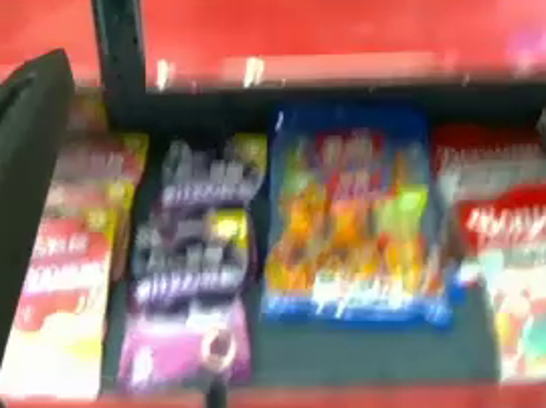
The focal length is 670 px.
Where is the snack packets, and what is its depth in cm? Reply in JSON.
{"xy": [342, 235], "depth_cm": 58.5}
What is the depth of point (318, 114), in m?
0.670
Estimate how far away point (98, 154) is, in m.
0.670
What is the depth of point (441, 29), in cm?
24.3
